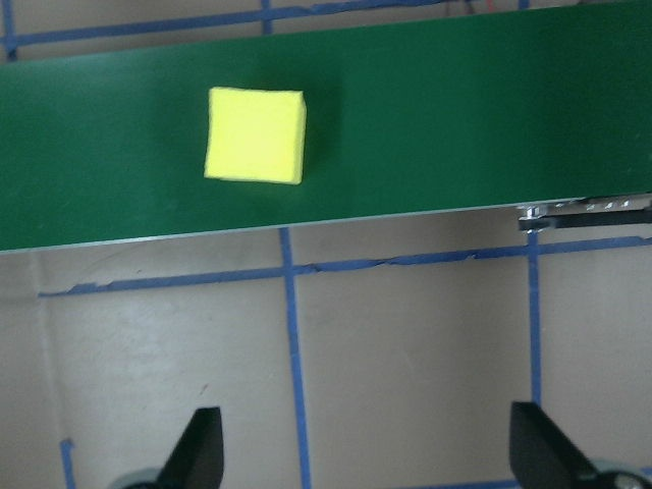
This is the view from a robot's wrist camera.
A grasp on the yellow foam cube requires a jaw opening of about 7.3 cm.
